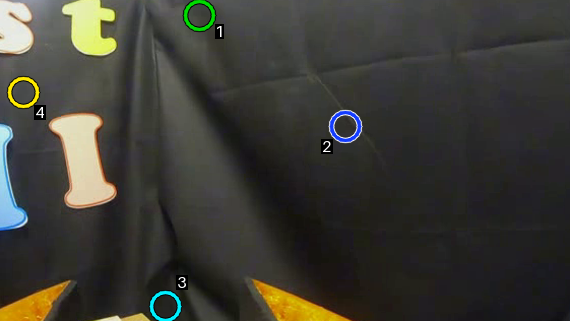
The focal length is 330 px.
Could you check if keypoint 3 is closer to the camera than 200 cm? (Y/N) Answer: Y.
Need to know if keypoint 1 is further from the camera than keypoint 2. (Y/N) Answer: Y.
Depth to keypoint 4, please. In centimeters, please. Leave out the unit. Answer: 64.7
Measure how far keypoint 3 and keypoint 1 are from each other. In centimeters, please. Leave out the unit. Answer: 108.7
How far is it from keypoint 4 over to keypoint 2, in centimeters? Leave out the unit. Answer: 84.4
